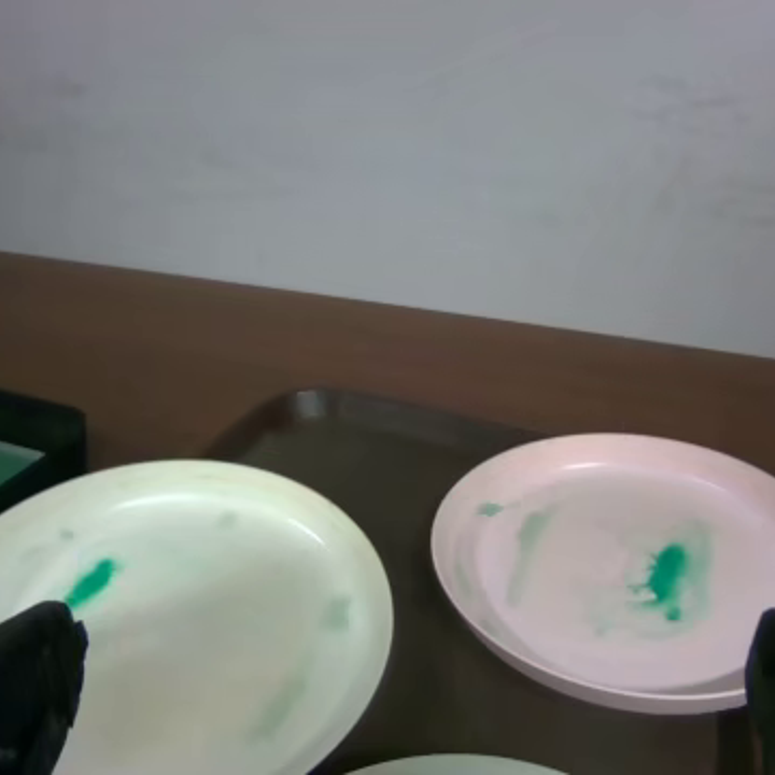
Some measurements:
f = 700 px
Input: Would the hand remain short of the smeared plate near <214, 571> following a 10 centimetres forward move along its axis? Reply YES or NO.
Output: YES
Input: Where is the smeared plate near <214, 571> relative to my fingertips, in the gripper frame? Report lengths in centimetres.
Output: Move 9.4 centimetres left, 14.6 centimetres down and 19.1 centimetres forward.
